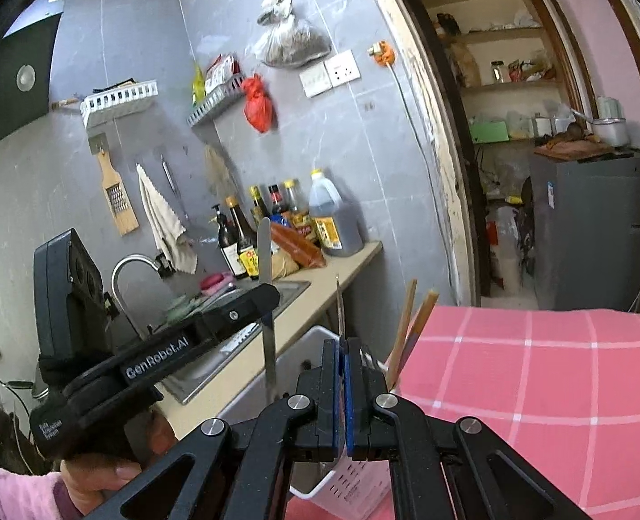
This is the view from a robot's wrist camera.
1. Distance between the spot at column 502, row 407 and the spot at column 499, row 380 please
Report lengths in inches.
Around 1.5 in
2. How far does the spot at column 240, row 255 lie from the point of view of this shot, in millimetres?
Around 806 mm
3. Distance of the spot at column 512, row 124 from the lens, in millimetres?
Around 1284 mm
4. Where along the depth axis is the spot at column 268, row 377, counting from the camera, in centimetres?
Around 18.7 cm
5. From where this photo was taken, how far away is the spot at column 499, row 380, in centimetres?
Around 25.7 cm
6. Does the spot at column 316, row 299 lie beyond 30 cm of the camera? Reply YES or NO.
YES
